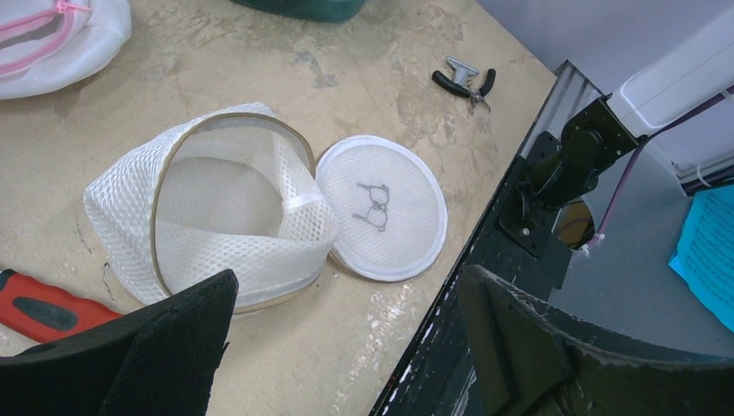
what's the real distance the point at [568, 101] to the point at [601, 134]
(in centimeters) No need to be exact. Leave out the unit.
27

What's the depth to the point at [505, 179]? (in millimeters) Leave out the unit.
495

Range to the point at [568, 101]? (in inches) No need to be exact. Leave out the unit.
24

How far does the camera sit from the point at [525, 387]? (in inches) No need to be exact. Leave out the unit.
4

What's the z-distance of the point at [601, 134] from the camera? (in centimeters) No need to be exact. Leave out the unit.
38

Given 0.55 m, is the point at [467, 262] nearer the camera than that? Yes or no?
yes

